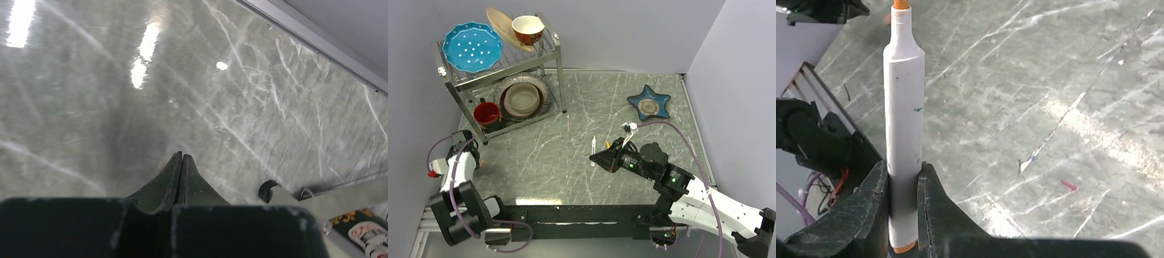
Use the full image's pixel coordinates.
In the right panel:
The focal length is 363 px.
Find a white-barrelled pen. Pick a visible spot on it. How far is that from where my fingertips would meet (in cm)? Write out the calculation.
Where the fingertips would meet: at (904, 172), depth ≈ 14.9 cm
White-barrelled pen: at (902, 92), depth ≈ 11.3 cm
Forward = object depth - fingertip depth = 11.3 - 14.9 = -3.6 cm
Right of the fingertips ≈ 0.1 cm
Down from the fingertips ≈ -2.9 cm
Total distance = √(forward² + right² + down²) = √((-3.6)² + 0.1² + (-2.9)²) = 4.6 cm
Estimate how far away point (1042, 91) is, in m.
0.393
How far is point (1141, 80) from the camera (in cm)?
33.3
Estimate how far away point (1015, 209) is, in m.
0.366
